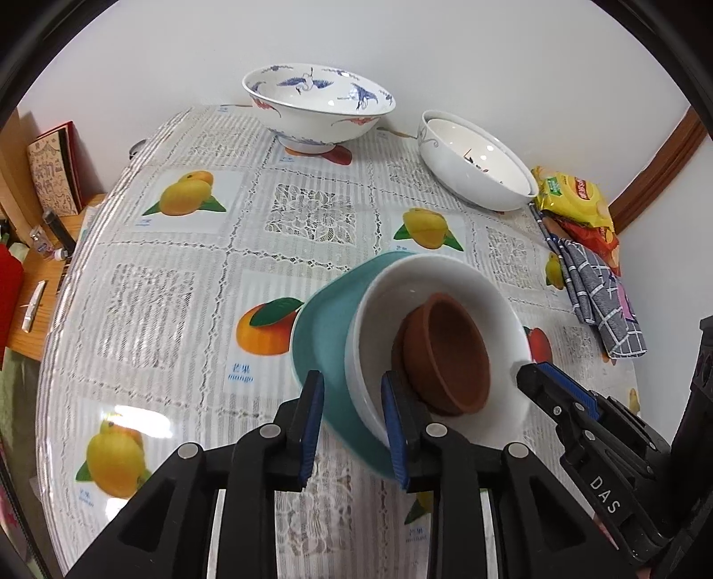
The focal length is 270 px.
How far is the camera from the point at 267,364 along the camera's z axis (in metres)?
0.176

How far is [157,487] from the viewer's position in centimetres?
4.7

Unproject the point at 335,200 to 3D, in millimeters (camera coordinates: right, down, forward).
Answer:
(-17, -110, 258)

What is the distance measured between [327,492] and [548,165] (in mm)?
644

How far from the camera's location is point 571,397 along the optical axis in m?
0.107

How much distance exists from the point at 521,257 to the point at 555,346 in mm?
125

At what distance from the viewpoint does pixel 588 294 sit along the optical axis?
0.294m

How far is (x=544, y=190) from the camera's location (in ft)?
1.176

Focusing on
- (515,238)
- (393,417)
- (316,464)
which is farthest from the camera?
(515,238)

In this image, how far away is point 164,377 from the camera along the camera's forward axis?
0.492ft

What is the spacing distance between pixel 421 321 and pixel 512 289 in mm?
214

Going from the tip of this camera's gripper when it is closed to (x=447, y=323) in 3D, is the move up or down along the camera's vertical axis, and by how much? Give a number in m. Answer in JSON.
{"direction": "up", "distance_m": 0.027}

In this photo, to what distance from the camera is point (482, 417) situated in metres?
0.145

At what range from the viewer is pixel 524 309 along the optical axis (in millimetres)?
272

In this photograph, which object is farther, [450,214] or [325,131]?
[450,214]

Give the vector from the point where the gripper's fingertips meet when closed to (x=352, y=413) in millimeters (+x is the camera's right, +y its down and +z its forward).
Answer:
(1, 20, 7)

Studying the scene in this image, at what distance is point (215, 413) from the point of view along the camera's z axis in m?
0.152

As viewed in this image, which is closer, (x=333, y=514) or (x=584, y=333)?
(x=333, y=514)

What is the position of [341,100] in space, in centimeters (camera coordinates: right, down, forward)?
(-1.5, -29.1, 29.8)

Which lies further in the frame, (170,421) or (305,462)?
(170,421)

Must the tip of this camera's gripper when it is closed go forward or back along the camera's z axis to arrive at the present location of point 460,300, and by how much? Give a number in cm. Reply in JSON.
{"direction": "forward", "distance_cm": 3.8}

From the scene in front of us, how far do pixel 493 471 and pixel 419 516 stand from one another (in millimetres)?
140

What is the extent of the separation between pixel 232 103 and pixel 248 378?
1.321 ft

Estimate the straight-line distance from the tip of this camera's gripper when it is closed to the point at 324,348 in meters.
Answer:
0.039

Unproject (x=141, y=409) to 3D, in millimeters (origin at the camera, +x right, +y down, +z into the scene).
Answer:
(-142, 67, 135)

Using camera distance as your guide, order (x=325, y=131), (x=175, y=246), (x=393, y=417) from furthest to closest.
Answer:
(x=325, y=131) > (x=175, y=246) > (x=393, y=417)

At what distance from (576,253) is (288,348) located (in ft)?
1.375
